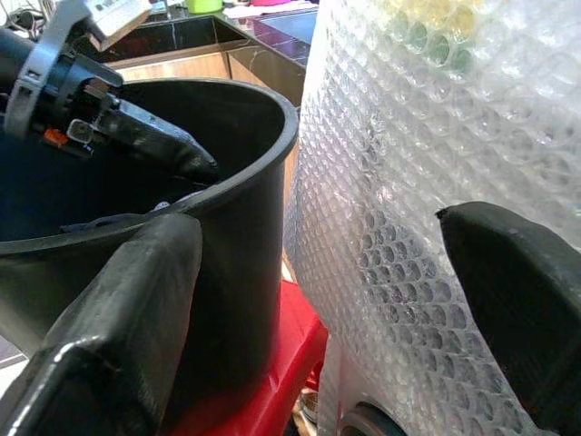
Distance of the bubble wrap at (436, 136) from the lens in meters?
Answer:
0.127 m
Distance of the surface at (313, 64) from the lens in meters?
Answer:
0.230 m
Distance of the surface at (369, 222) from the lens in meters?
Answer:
0.183 m
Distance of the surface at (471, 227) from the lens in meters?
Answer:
0.085 m
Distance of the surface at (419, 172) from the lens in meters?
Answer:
0.140 m
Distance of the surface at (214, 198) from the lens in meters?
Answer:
0.191 m
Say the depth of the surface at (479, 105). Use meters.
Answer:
0.108 m
